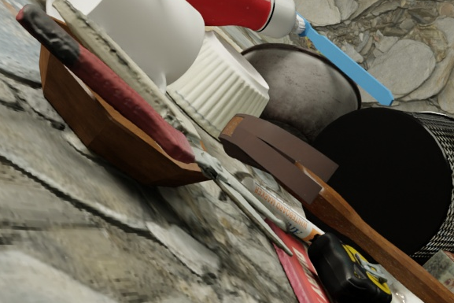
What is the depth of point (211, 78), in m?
0.650
